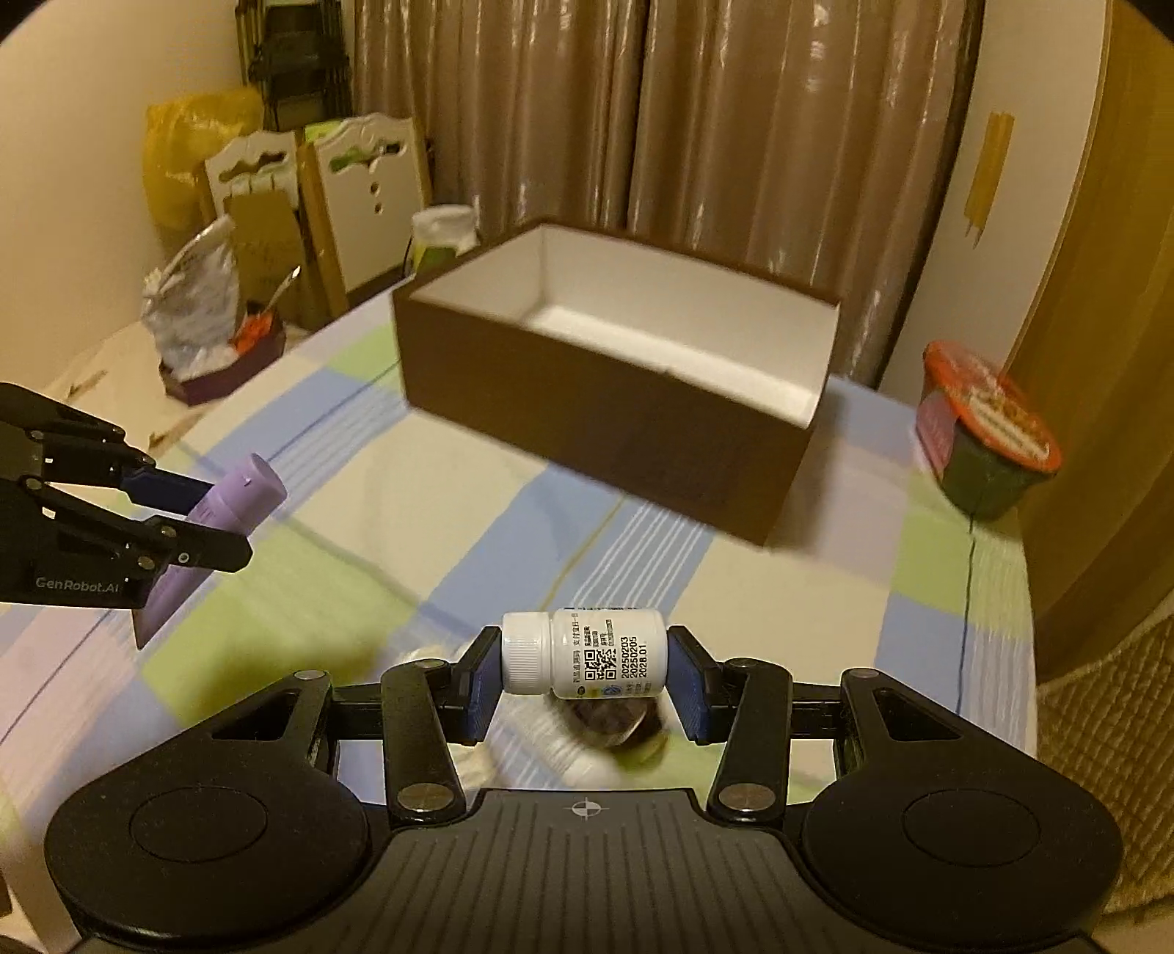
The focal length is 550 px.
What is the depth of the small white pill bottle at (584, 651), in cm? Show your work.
Actual size: about 2.3 cm
Edges: (584, 609), (584, 698)
Apparent size = 698 - 609 = 89 px
Distance = focal length * actual size / apparent size = 550 * 2.3 / 89 = 14.2 cm
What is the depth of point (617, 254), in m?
0.543
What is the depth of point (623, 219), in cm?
138.4
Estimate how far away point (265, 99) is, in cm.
114.3
